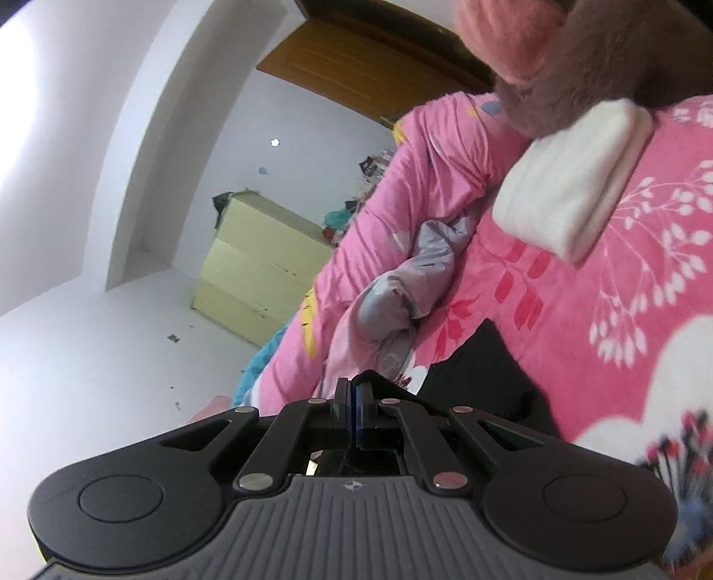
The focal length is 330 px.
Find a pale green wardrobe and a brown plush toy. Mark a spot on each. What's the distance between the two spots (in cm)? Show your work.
Pale green wardrobe: at (263, 263), depth ~ 239.6 cm
Brown plush toy: at (585, 63), depth ~ 23.0 cm
Offset in the image plane ~ 93.4 cm
Depth offset = 239.6 - 23.0 = 216.6 cm
Distance = sqrt(offset in the image plane**2 + depth offset**2) = sqrt(93.4**2 + 216.6**2) = 235.9 cm
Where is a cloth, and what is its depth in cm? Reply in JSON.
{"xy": [558, 198], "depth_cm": 30.4}
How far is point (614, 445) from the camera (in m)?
0.162
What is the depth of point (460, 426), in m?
0.079
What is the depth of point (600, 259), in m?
0.263
